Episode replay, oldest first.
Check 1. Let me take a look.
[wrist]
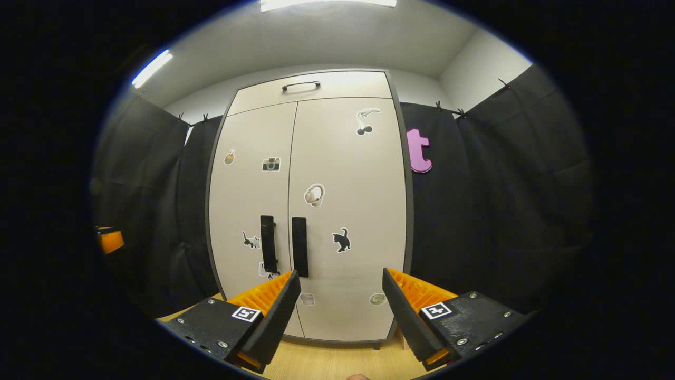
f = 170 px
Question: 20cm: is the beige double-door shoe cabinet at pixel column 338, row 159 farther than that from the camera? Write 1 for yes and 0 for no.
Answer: 1

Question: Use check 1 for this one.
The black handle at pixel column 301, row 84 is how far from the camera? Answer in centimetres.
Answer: About 41.9cm from the camera.

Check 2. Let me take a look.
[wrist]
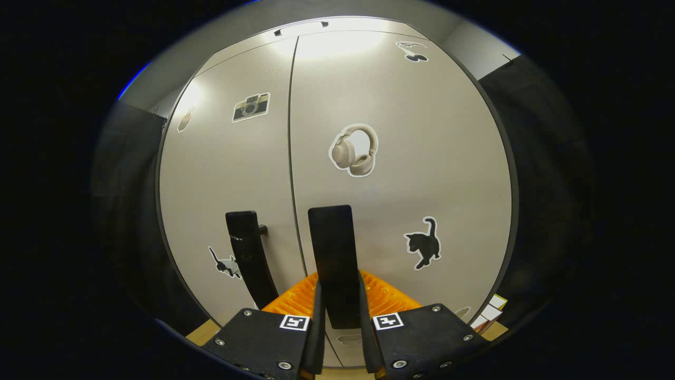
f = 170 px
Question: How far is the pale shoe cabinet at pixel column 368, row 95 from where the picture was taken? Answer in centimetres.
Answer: The camera is 15.4cm from the pale shoe cabinet at pixel column 368, row 95.

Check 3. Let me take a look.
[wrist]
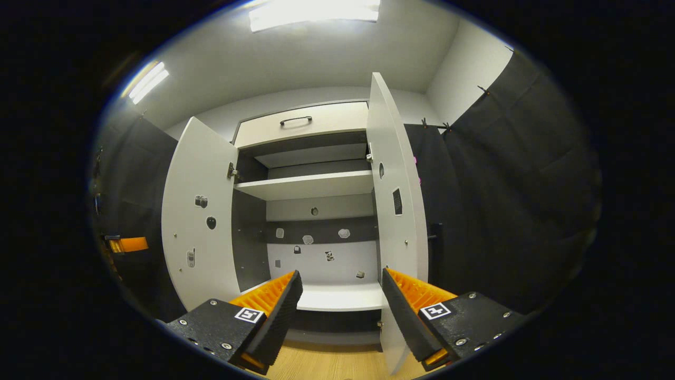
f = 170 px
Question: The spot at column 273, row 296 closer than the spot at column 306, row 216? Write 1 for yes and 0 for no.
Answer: 1

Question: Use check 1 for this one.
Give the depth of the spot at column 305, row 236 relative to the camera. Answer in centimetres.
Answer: Roughly 32.8cm from the viewpoint.

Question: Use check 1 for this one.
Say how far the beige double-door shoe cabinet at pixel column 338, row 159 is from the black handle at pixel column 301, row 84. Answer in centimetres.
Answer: Just about 32.9cm.

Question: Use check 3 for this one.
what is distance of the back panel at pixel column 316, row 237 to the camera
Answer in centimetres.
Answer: 76.6cm.

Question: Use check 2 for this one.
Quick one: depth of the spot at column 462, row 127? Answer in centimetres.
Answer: 14.7cm from the camera.

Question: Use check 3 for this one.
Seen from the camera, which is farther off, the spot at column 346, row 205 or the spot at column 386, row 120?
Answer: The spot at column 346, row 205 is the farther one.

